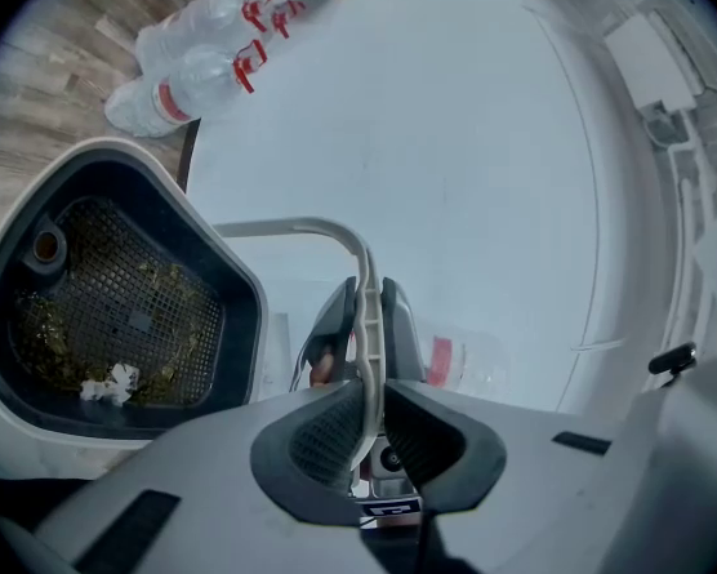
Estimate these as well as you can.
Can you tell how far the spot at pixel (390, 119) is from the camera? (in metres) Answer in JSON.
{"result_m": 0.585}
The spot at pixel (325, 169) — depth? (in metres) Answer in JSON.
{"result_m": 0.623}
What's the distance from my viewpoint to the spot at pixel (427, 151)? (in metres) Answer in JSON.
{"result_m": 0.597}
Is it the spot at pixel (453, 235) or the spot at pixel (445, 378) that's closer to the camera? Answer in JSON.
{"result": "spot at pixel (445, 378)"}
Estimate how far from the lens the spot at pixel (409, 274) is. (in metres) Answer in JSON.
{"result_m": 0.656}
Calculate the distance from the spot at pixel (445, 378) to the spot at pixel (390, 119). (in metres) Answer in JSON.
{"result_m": 0.887}
